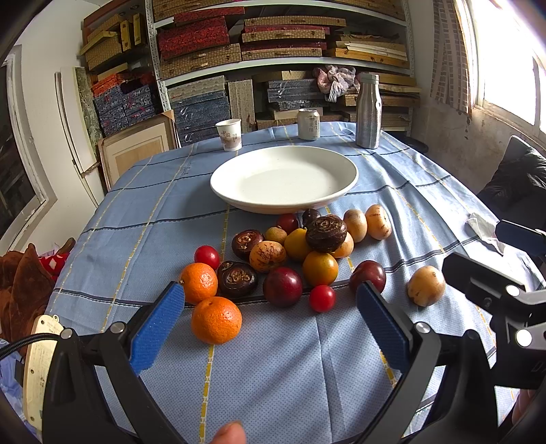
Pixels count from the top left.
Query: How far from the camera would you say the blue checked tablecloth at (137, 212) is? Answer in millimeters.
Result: Approximately 377 mm
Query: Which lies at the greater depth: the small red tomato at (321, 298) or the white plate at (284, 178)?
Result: The white plate
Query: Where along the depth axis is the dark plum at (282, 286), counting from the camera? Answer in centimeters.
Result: Approximately 19 cm
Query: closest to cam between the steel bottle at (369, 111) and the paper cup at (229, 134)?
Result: The steel bottle
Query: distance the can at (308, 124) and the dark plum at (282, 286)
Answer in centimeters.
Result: Approximately 50 cm
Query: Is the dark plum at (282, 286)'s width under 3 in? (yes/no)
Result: Yes
